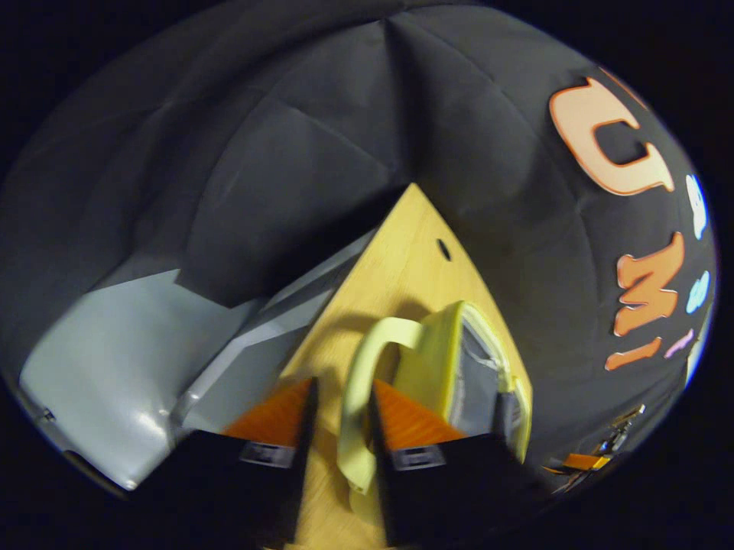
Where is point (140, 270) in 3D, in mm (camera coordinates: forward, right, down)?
(549, -744, -21)

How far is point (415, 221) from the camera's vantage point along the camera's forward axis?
0.44 metres

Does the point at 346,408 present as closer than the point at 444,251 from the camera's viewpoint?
Yes

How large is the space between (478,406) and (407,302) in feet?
0.61

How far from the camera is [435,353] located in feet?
0.55

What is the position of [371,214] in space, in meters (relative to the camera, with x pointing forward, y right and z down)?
(0.646, 0.013, -0.187)

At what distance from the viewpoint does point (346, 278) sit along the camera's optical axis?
0.741ft

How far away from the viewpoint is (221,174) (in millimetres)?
448

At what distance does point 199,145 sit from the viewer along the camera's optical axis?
1.102 ft

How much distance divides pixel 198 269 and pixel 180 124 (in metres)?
0.56

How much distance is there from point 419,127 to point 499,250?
399 mm

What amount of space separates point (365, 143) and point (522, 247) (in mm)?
475

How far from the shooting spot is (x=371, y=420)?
96 mm

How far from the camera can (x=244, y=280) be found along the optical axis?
2.452 ft

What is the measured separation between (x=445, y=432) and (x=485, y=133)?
1.834 ft

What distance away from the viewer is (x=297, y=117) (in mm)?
380

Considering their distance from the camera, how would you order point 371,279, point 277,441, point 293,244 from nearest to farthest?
point 277,441
point 371,279
point 293,244

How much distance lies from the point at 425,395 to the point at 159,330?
34.35 inches

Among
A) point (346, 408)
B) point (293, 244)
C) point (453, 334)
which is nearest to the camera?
point (346, 408)

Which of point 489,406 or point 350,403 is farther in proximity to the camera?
point 489,406

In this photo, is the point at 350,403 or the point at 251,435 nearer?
the point at 251,435

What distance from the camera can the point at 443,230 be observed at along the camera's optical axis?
0.57 m

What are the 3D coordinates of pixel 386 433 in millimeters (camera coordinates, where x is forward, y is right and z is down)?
(80, 10, 74)
